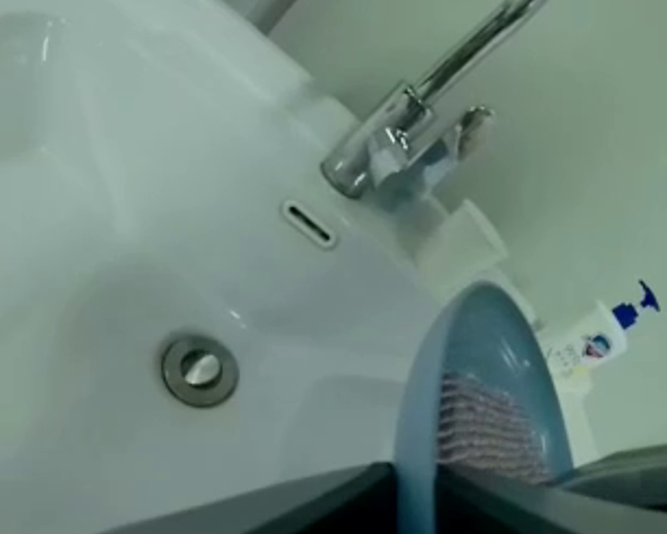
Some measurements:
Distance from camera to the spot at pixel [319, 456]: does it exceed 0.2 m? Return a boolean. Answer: true
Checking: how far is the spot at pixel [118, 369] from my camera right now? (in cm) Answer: 23.5 cm
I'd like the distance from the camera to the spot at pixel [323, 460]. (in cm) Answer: 26.5 cm
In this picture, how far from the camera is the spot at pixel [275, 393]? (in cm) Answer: 28.7 cm
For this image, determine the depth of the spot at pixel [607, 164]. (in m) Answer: 0.374 m
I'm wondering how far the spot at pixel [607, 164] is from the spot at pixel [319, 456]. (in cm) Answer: 54.0 cm
